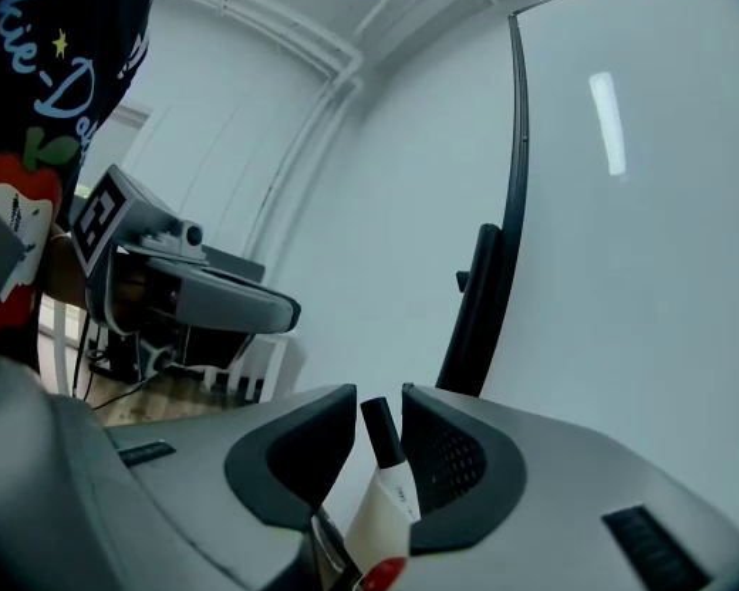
(1) Pixel (442, 164) — depth?
(A) 1.36 m (B) 0.70 m (C) 5.13 m (D) 2.64 m
Solution: (B) 0.70 m
(2) Compare the depth of pixel (482, 273) and pixel (377, 111). Which is farther?
(A) pixel (377, 111) (B) pixel (482, 273)
Solution: (A) pixel (377, 111)
(3) What's the distance to pixel (230, 246) from the camera position?
(A) 1.96 m (B) 0.87 m (C) 2.93 m (D) 1.30 m
Solution: (D) 1.30 m
(4) Check whether the distance from the camera to pixel (267, 270) is below 0.71 m.
(A) Yes (B) No
Solution: (B) No
(5) what is distance between pixel (230, 246) and pixel (267, 270)
(A) 0.30 m (B) 0.16 m (C) 0.08 m (D) 0.04 m
Solution: (A) 0.30 m
(6) Looking at this photo, what's the depth of pixel (553, 371)?
(A) 0.10 m (B) 0.18 m (C) 0.32 m
Solution: (C) 0.32 m
(7) camera to pixel (407, 141) distance pls
(A) 0.93 m (B) 0.44 m
Solution: (A) 0.93 m
